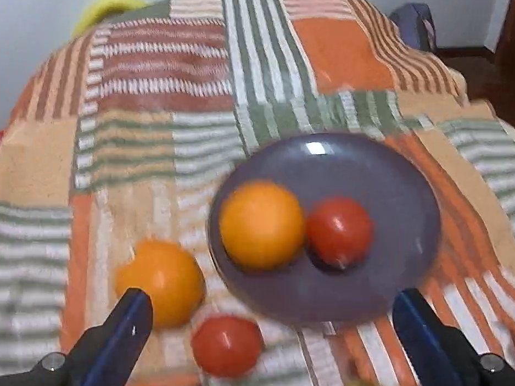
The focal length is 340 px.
Reading the photo row by row from the bottom, which of the small orange at (262, 224) or the tomato at (228, 343) would you reach first? Answer in JSON.
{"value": "the tomato"}
With the small orange at (262, 224) in the right hand and the plate at (326, 165) in the left, each pinched across its width, which hand has the larger gap between its fingers, left arm or right arm? Answer in JSON.
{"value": "left arm"}
Which would you need a smaller bag to carry, the plate at (326, 165) or the small orange at (262, 224)? Answer in JSON.
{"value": "the small orange"}
Tearing strips off a print of this image starting at its bottom, which of the tomato at (228, 343) or the small orange at (262, 224) is torn away first? Answer in JSON.
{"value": "the tomato"}
